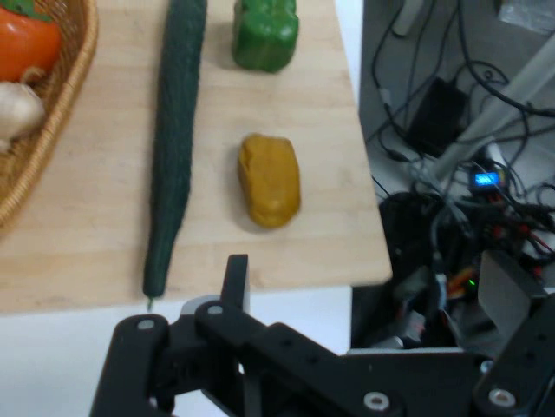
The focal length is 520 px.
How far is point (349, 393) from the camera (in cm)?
9.7
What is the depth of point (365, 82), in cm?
142.1
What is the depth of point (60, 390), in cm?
41.4
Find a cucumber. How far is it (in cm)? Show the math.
Pixel: (174, 140)
Endpoints: (154, 150), (191, 154)
Span in the image = sqrt((191 - 154)^2 + (154 - 150)^2) = 37 px
Physical span ≈ 3.3 cm
Distance from the camera = focal length * physical span / span in the image = 520 * 3.3 / 37 = 46.4 cm
